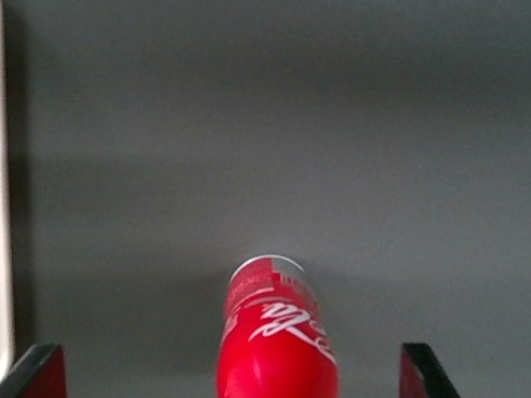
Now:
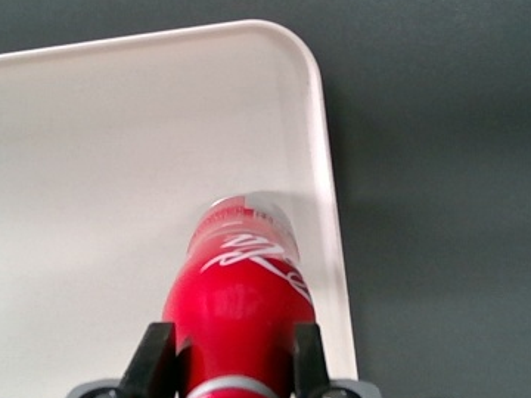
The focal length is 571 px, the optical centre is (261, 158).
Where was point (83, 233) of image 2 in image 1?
out of view
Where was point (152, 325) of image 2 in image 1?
on the gripper
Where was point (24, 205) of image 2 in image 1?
out of view
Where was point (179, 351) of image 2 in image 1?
on the gripper
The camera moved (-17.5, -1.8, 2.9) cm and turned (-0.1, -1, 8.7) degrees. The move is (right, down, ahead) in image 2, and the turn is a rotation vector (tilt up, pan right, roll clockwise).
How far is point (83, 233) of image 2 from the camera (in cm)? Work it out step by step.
Same point in image 1: out of view, so can't triangulate
Estimated depth ~ 29.6 cm
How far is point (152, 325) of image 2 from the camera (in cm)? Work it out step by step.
Same point in image 1: it moves with the camera, so can't triangulate
Estimated depth ~ 14.9 cm
